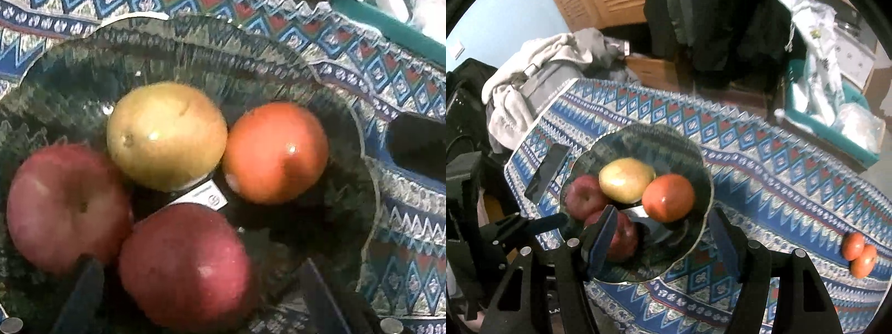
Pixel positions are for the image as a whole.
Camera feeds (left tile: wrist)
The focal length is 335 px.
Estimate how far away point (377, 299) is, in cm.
20.0
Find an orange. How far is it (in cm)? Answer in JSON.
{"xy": [276, 152], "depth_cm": 17.9}
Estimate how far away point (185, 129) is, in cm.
16.8
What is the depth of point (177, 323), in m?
0.14
